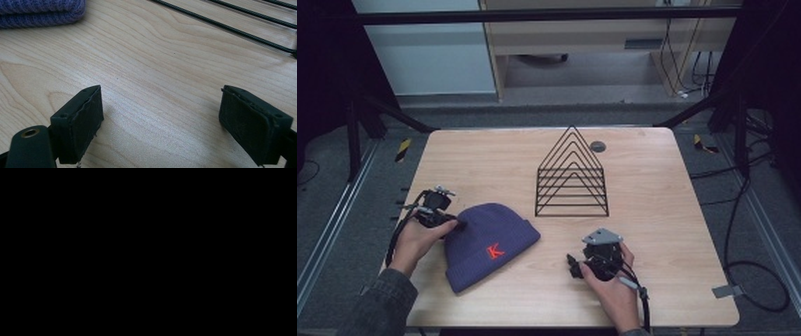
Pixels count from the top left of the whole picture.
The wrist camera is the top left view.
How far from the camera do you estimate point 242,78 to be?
11.6 cm

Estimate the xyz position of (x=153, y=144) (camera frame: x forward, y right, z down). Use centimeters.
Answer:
(9.4, 0.3, 3.8)

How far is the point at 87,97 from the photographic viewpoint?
0.074 meters

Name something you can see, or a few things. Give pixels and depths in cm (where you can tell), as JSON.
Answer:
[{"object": "beanie", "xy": [42, 12], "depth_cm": 13.3}, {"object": "wire rack", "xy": [237, 31]}]

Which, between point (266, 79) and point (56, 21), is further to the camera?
point (56, 21)

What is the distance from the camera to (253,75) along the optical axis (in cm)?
11.7

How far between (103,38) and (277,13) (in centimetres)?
17.1

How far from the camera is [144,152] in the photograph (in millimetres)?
92

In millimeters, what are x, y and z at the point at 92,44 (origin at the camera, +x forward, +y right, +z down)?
(134, -49, -35)

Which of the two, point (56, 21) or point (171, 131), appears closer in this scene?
point (171, 131)

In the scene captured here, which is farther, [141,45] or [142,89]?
[141,45]

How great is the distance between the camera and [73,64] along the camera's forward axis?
4.87 inches

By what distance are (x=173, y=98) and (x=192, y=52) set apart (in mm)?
47

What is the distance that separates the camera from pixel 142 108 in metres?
0.105

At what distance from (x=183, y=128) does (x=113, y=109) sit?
4.8cm

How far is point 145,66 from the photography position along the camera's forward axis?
122 millimetres

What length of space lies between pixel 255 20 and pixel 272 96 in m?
0.081

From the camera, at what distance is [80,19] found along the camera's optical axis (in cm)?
15.0
